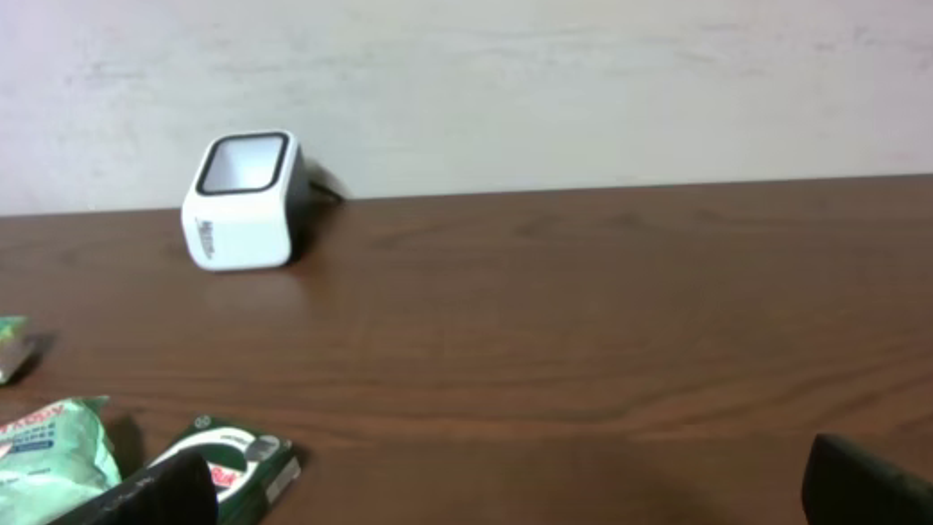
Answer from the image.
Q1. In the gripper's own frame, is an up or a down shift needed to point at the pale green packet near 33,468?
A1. down

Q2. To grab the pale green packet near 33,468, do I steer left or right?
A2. left

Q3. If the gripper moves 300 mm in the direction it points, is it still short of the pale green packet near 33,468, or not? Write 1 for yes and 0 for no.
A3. 0

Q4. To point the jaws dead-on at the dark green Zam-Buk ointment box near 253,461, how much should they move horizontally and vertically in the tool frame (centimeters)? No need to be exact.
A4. 12 to the left; 13 down

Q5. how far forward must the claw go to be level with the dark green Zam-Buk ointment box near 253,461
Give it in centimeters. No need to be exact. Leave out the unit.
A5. 15

